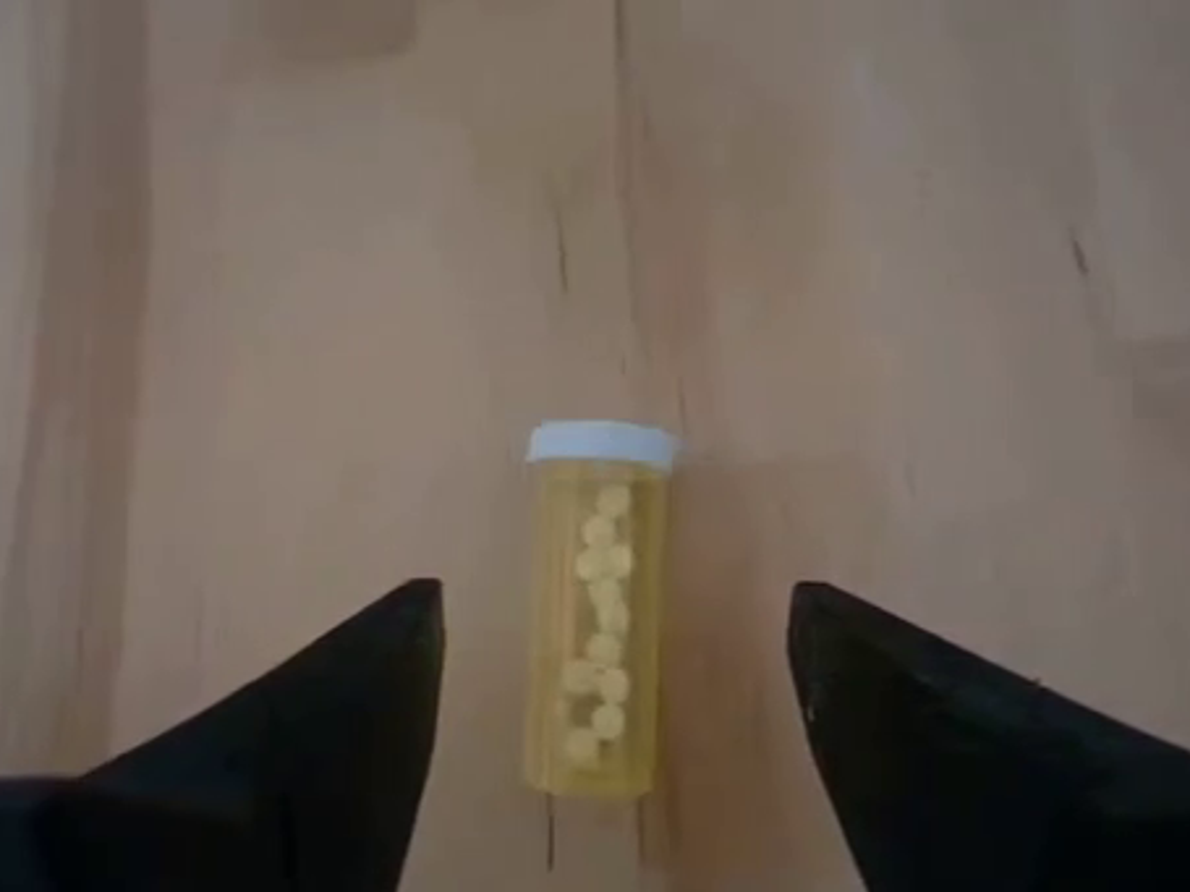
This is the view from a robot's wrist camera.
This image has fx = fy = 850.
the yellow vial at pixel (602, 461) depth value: 16 cm
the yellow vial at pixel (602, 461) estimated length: 7 cm
